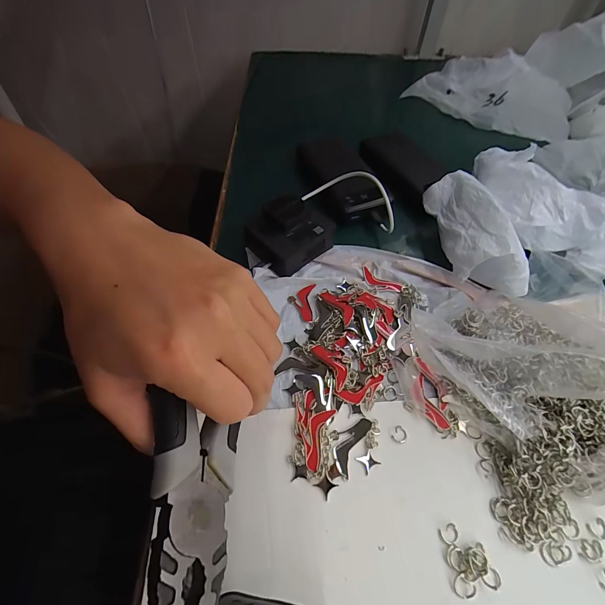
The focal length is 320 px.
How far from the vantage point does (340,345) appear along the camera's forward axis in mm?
296

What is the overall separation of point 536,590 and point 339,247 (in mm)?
315

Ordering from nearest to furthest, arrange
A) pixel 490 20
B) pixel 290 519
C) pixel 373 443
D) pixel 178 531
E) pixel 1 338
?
pixel 178 531 < pixel 290 519 < pixel 373 443 < pixel 1 338 < pixel 490 20

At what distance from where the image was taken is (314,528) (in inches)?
8.65

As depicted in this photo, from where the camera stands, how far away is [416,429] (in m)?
0.26

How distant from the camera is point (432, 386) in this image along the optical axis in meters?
0.28

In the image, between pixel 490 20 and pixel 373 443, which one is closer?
pixel 373 443

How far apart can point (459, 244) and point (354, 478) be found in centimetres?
23.3

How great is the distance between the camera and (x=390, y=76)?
709 mm

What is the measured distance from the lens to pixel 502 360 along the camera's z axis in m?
0.27

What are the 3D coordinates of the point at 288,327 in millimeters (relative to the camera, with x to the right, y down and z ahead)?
(-14, 24, 313)

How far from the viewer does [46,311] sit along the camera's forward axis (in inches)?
13.26

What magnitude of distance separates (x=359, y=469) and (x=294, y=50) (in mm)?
856

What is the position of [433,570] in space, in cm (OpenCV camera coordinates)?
(8.5, 17.5, 21.1)

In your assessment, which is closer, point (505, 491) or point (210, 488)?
point (210, 488)

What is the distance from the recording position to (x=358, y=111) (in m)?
0.74

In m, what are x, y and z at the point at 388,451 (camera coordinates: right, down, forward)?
(0.066, 0.114, 0.249)

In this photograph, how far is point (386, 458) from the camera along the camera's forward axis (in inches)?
9.69

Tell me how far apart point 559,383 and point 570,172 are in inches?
13.37

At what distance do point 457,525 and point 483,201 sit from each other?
11.22 inches

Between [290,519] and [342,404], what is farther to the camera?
[342,404]

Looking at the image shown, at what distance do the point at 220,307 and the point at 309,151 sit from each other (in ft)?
2.62

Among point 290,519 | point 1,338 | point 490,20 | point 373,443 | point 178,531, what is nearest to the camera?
point 178,531
